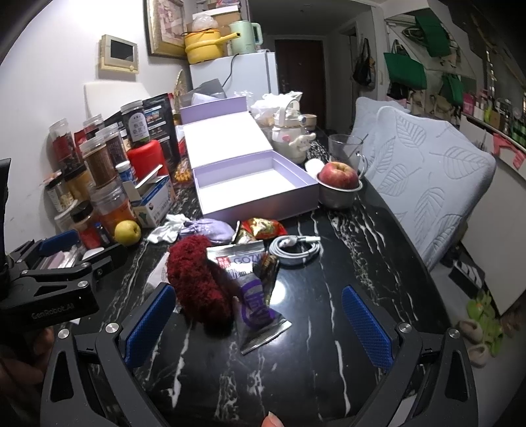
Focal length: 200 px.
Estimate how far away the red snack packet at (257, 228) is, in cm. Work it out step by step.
True size ≈ 7.3 cm
Edge pixels: (242, 227), (286, 231)
Size in pixels = √((286 − 242)² + (231 − 227)²) = 44 px
Distance = focal length × true size ÷ size in pixels = 200 × 7.3 ÷ 44 = 33.2 cm
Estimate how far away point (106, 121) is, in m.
0.398
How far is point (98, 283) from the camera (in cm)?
28.0
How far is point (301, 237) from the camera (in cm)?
31.7
